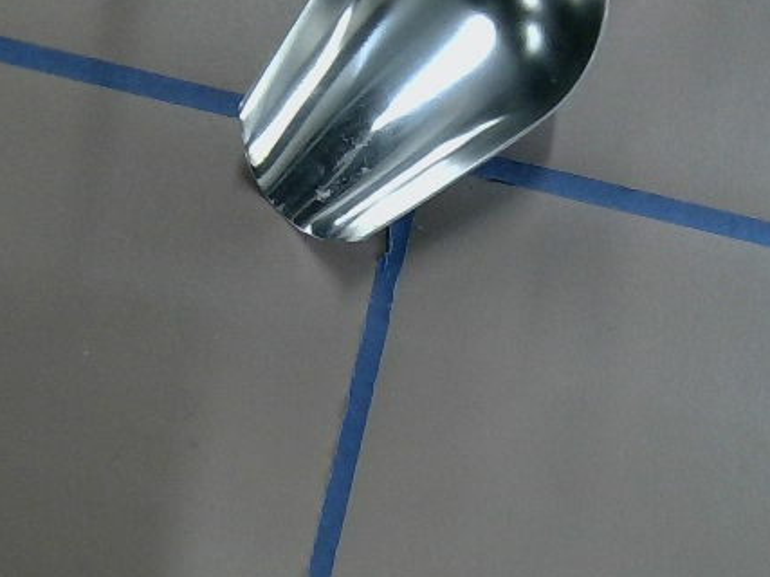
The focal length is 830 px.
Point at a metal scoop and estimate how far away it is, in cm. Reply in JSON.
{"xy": [412, 71], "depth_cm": 31.3}
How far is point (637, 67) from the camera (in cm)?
34.5
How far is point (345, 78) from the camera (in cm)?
31.5
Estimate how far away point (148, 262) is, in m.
0.339
